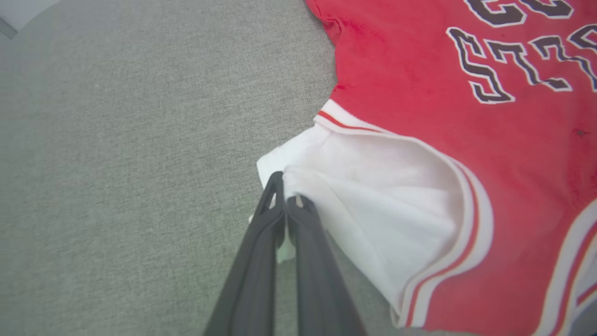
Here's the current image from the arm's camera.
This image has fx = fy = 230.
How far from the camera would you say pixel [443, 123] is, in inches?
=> 5.6in
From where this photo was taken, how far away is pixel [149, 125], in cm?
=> 16.5cm
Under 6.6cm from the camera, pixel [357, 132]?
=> no
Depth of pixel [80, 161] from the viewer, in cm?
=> 16.0cm
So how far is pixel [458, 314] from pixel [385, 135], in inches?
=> 4.0in
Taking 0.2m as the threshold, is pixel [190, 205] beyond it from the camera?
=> no
